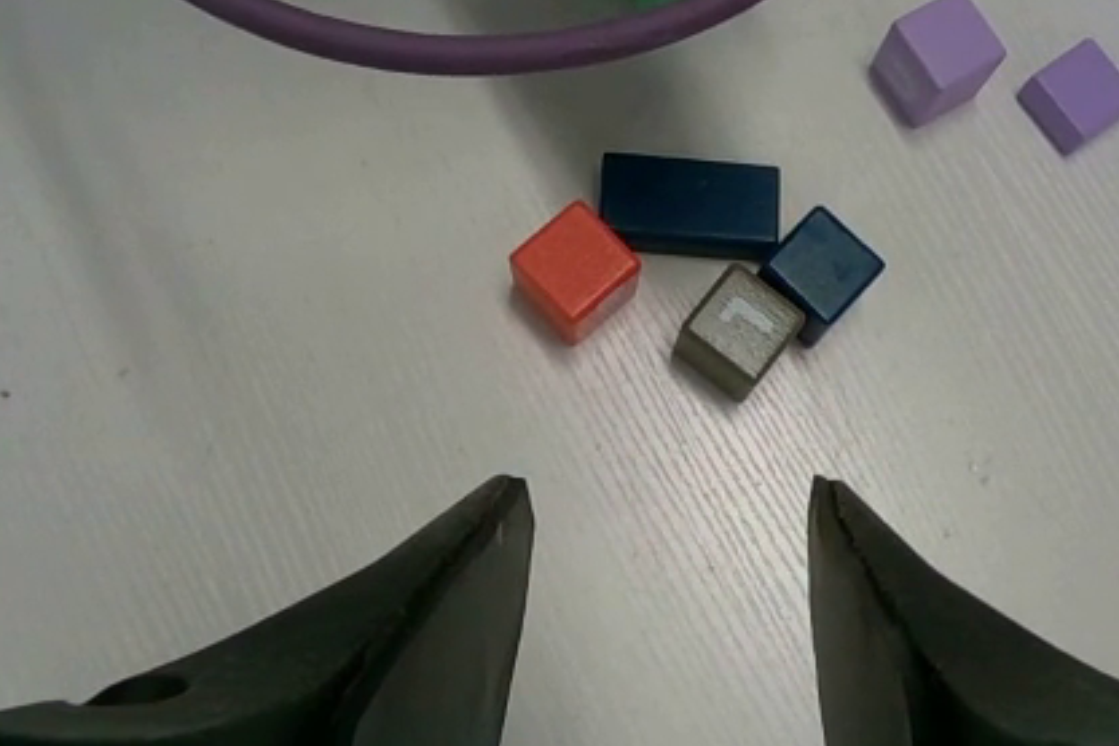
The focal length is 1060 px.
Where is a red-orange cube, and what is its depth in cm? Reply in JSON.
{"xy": [578, 272], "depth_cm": 32.2}
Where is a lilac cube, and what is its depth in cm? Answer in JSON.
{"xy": [940, 52], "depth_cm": 35.3}
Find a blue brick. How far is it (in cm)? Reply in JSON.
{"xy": [666, 205], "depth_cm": 34.6}
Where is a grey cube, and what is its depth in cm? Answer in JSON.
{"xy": [744, 326], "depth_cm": 32.6}
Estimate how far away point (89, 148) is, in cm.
34.1
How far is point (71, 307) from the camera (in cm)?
33.0
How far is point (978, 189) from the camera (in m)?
0.377
